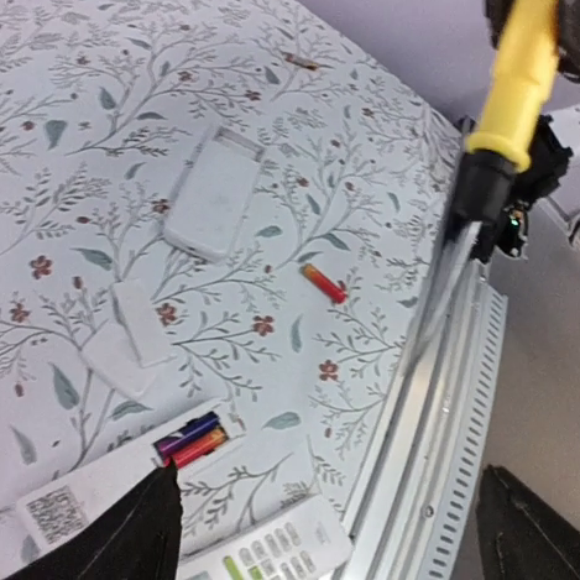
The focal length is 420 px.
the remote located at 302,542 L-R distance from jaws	Left 1.8 centimetres.
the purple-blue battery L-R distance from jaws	Left 9.3 centimetres.
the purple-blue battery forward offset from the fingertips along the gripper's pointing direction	10.1 centimetres.
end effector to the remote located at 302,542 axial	8.1 centimetres.
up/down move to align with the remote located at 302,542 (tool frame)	Down 17.4 centimetres.
